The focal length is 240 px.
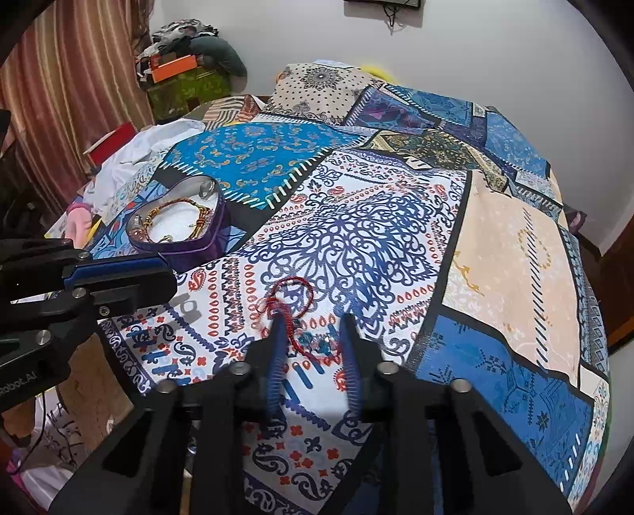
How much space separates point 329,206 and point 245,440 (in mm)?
194

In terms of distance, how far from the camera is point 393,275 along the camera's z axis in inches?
5.40

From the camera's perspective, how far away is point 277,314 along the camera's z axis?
0.394 feet

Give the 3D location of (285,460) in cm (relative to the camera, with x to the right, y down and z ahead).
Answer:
(-0.9, 7.5, 7.1)

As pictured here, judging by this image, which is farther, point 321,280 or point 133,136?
point 133,136

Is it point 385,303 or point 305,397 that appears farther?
point 385,303

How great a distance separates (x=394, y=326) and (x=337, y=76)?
0.608 metres

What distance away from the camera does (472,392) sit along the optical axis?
5.8 cm

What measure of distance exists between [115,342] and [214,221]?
117 millimetres

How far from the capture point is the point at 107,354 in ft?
0.312

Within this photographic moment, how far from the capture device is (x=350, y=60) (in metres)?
1.014

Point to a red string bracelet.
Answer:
[293,305]

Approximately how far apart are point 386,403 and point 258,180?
24.8 centimetres

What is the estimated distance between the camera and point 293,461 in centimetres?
7.0

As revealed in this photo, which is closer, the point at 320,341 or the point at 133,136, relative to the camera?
the point at 320,341

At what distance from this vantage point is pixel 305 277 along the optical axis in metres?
0.137

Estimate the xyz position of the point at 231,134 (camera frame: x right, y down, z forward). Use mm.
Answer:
(-113, -187, 309)

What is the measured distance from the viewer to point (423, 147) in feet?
1.079
